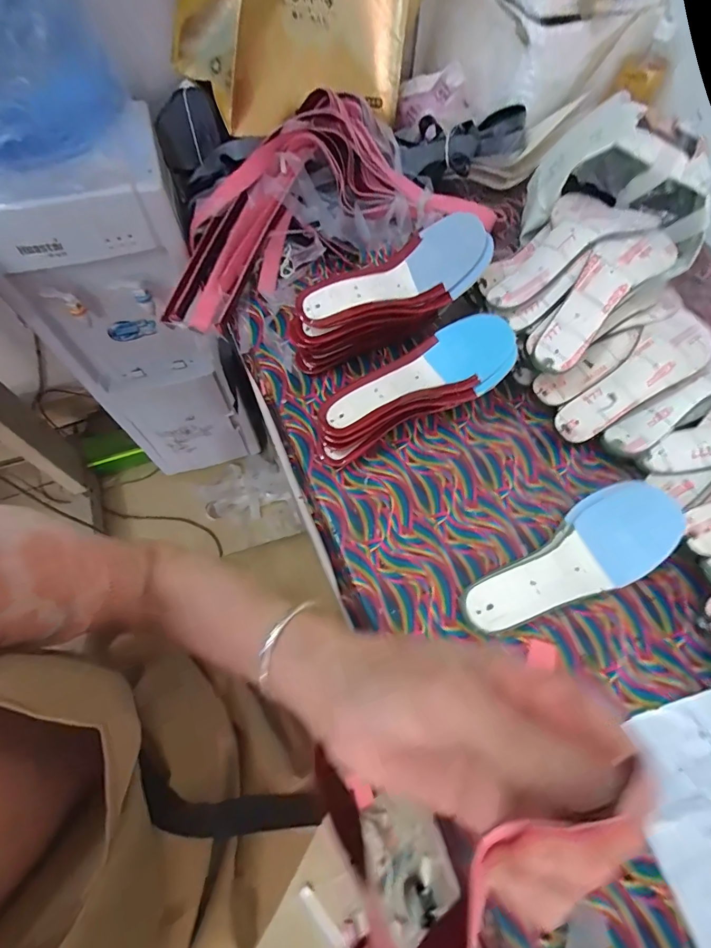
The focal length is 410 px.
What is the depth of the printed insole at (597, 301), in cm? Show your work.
Edges: (664, 231), (535, 361)
Physical size ~ 20.8 cm
Size in the image = sqrt((664 - 535)**2 + (361 - 231)**2) = 183 px
Depth = focal length * physical size / size in the image = 410 * 20.8 / 183 = 46.6 cm
